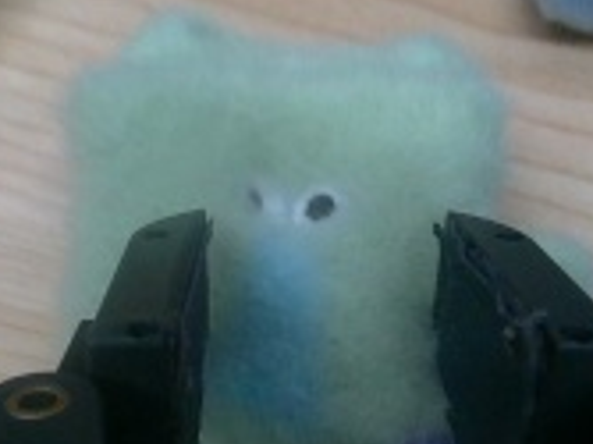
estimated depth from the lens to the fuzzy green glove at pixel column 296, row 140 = 4 inches
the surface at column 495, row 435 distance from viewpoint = 3 inches
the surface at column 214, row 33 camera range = 6 inches
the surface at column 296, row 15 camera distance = 6 inches
